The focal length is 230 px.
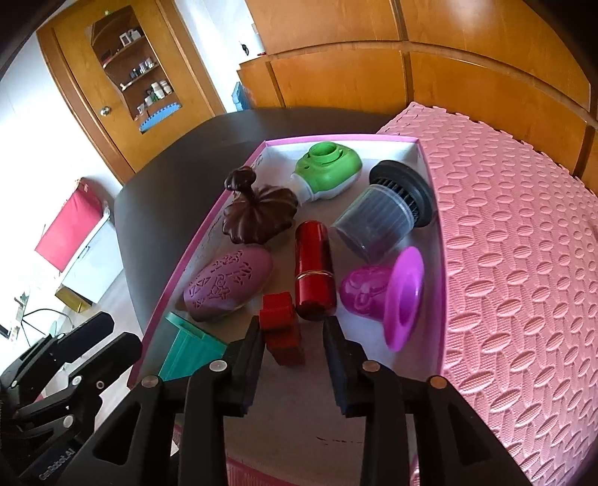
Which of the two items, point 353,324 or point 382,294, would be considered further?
point 353,324

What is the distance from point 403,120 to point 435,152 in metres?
0.104

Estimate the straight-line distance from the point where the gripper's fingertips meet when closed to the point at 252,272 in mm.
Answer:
47

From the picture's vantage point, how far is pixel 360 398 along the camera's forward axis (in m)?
0.065

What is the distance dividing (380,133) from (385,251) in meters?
0.227

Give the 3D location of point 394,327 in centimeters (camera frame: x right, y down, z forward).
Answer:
(4.8, 3.2, 10.1)

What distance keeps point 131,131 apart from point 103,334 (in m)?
1.746

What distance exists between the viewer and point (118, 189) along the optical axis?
4.175 feet

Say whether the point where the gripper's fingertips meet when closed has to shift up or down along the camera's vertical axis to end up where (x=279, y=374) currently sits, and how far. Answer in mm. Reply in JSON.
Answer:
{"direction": "down", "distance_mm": 35}

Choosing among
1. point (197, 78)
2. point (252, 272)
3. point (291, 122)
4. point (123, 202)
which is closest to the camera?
point (252, 272)

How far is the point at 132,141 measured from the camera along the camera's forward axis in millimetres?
1185

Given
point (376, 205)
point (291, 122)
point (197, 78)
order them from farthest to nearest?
point (197, 78), point (291, 122), point (376, 205)

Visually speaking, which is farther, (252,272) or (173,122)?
(173,122)

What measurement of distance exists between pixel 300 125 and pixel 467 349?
47.3 centimetres

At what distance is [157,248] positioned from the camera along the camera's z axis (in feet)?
1.017

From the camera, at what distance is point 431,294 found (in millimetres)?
124

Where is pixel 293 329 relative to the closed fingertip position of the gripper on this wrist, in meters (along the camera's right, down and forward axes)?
(-0.002, -0.002, -0.017)

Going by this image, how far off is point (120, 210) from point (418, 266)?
706 mm

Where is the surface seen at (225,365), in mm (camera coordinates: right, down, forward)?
(-26, 39, 77)

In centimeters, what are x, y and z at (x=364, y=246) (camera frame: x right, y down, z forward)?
(4.0, -0.8, 12.7)

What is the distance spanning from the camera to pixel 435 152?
0.221 metres

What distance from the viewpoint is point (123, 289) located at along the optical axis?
1193 mm

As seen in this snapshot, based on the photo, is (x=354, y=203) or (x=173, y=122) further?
(x=173, y=122)

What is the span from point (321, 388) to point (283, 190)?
5.83 inches

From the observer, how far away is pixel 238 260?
0.512 ft

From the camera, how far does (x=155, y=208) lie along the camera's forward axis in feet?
1.319

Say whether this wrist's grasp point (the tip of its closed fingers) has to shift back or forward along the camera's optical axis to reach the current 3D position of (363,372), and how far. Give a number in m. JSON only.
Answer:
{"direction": "back", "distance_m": 0.057}
